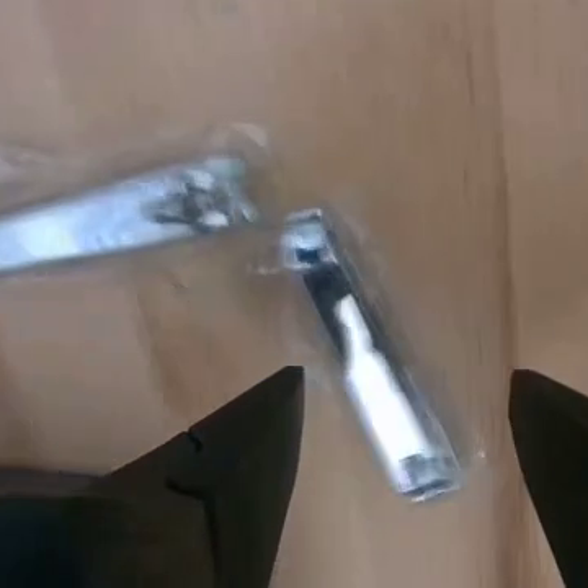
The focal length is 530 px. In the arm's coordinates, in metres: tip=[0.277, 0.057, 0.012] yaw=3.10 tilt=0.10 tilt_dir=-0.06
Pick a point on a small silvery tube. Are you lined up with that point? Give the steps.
Small silvery tube: pixel (399, 422)
Spot straight below the gripper: (420, 337)
Offset right in the image ≈ -0.004 m
Offset up in the image ≈ -0.024 m
Image right, in the arm's axes = (cos(yaw), sin(yaw)) = (cos(3.10), sin(3.10)) = (-0.999, 0.042)
Image up, in the arm's axes = (-sin(yaw), cos(yaw)) = (-0.042, -0.999)
Move = offset right * image right + offset up * image up = -0.004 * (-0.999, 0.042) + (-0.024) * (-0.042, -0.999) = (0.005, 0.024) m
Target = tip + move = (0.277, 0.057) + (0.005, 0.024) = (0.282, 0.081) m
Length of the move = sqrt(0.005^2 + 0.024^2) = 0.025 m
Lined up (within 0.02 m)? 0.025 >= 0.02, so no
